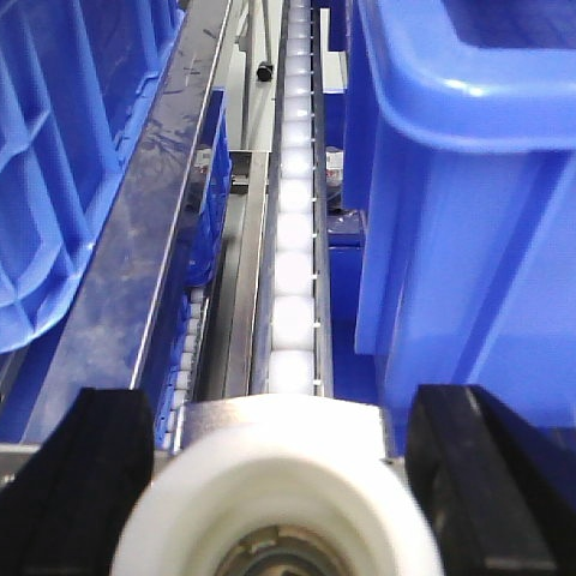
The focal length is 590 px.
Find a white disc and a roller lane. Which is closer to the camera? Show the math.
White disc: at (279, 505), depth: about 9.4 cm
Roller lane: at (293, 240), depth: about 32.2 cm
Compare the depths: 9.4 < 32.2
Answer: white disc
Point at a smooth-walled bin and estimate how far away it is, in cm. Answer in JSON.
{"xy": [495, 180], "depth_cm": 15.5}
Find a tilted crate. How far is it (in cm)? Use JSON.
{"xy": [4, 180], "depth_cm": 24.1}
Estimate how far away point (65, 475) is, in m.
0.085
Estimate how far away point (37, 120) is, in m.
0.251
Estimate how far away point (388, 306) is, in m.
0.241
